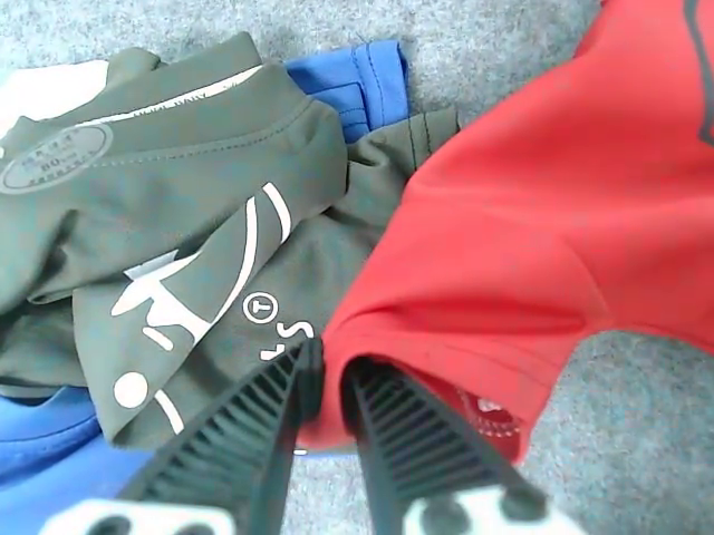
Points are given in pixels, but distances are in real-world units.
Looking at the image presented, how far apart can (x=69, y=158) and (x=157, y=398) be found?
80 millimetres

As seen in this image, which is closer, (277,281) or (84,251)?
(84,251)

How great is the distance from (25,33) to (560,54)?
25.7 cm

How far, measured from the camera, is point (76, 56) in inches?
9.79

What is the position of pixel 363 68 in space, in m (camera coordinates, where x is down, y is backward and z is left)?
(-0.083, -0.208, -0.003)

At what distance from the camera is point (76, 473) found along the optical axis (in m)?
0.171

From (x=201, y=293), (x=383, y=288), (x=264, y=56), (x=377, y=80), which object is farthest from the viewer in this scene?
(x=264, y=56)

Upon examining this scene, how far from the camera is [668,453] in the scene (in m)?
0.213

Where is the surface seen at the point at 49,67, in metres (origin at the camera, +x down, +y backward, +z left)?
(-0.100, -0.251, 0.152)

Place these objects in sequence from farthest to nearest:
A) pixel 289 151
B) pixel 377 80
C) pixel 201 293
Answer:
pixel 377 80, pixel 289 151, pixel 201 293

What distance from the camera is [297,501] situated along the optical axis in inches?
9.51

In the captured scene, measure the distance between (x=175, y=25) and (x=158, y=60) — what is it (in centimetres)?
5.8

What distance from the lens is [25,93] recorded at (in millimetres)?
232

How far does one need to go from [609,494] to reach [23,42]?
1.150 ft

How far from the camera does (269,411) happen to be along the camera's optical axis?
102 millimetres

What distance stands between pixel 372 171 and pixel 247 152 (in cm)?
4.5

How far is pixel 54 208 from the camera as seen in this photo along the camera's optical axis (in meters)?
0.145

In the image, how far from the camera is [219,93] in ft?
0.586

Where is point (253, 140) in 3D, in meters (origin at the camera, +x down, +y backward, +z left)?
(-0.044, -0.173, 0.035)

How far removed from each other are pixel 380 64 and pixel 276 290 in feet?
0.336

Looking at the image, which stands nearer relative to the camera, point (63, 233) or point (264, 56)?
point (63, 233)

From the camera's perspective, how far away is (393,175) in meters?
0.185
